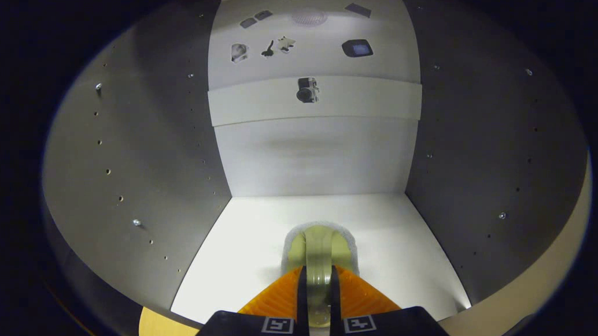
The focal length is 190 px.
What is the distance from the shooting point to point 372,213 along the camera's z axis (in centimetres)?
28.5

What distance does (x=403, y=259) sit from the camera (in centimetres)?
18.3

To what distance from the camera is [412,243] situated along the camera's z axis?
0.680 feet

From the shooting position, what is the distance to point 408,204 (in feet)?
0.986

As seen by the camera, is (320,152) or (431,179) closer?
(431,179)

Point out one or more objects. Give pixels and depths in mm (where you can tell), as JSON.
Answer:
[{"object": "white band", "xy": [369, 99]}, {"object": "cabinet floor", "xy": [408, 246], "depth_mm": 204}, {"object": "pale olive-green brush", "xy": [318, 251]}, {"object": "back panel", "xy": [315, 153], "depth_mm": 320}, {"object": "open cabinet", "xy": [119, 165]}]

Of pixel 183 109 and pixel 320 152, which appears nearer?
pixel 183 109

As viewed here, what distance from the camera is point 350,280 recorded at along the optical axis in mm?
101

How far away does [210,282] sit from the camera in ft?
0.564

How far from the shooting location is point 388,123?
0.933 ft

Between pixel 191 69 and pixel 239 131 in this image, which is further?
pixel 239 131

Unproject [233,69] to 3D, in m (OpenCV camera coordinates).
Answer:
(-0.115, -0.195, 0.268)

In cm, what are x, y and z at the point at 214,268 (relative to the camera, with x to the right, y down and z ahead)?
(-11.4, 14.3, 19.5)

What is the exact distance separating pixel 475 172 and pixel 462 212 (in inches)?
2.36

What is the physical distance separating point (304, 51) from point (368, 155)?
0.762 ft

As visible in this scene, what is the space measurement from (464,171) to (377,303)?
7.84 inches

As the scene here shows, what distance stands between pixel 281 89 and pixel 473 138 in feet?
0.913

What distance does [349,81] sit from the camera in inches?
10.38
